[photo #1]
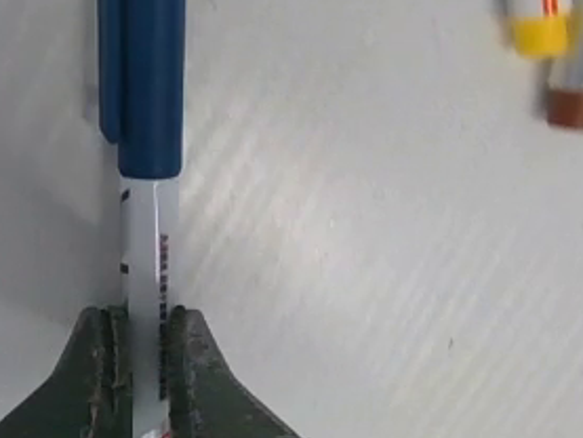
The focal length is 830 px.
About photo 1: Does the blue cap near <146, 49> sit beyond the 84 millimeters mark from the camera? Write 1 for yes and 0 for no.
1
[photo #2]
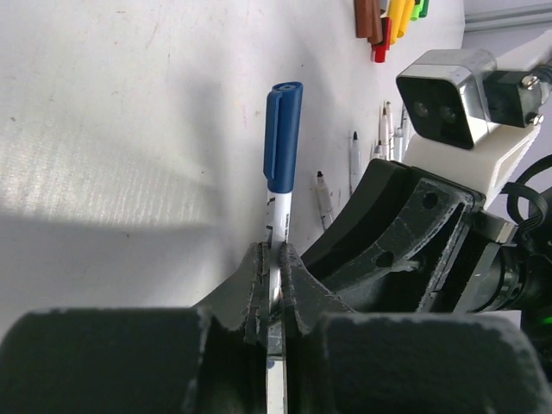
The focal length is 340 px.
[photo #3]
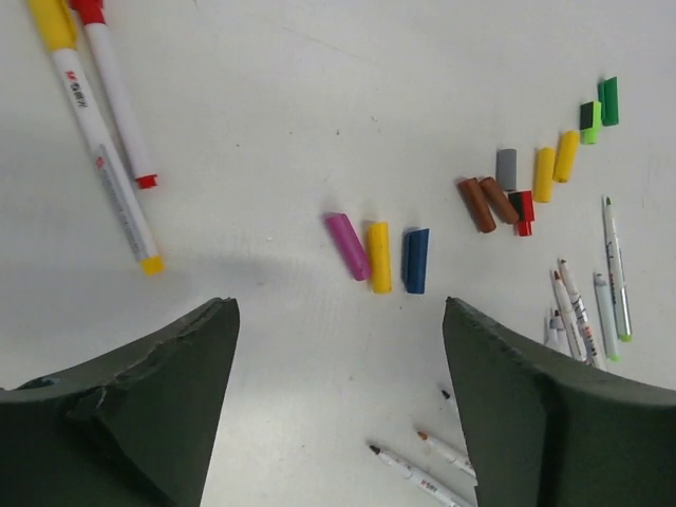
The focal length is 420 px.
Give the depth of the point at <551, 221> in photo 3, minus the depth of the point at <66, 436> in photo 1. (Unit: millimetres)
253 millimeters
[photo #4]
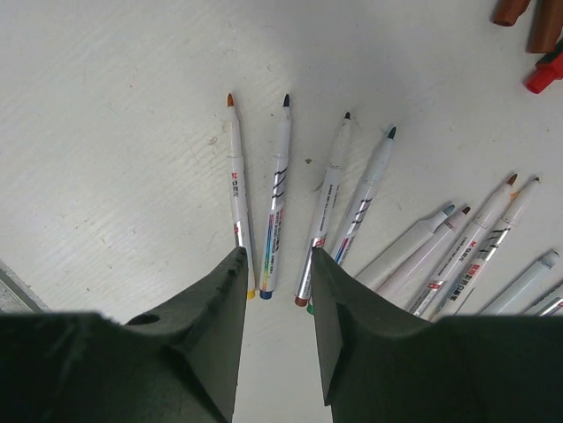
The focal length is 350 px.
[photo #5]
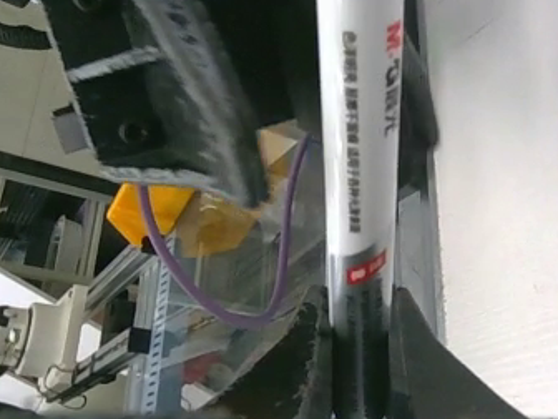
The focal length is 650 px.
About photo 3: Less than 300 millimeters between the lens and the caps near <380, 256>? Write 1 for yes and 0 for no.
1
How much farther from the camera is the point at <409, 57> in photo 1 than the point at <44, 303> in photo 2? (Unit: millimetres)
57 millimeters
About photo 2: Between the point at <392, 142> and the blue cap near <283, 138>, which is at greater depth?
The point at <392, 142>
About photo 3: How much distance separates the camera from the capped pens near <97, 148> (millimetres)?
180 millimeters
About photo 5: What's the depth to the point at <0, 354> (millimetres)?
1002 millimeters
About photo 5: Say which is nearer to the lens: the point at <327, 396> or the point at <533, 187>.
The point at <327, 396>
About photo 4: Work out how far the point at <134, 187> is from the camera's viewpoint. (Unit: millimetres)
228 millimeters
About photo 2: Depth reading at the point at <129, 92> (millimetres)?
113 millimeters
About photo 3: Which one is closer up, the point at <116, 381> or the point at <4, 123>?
The point at <116, 381>
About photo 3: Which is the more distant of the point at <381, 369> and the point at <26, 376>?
The point at <381, 369>
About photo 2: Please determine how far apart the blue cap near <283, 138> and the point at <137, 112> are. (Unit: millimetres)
52 millimeters
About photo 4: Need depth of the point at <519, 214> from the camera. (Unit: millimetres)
208 millimeters
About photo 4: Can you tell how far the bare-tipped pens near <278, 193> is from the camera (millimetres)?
213 millimeters
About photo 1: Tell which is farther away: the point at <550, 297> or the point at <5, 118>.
The point at <550, 297>
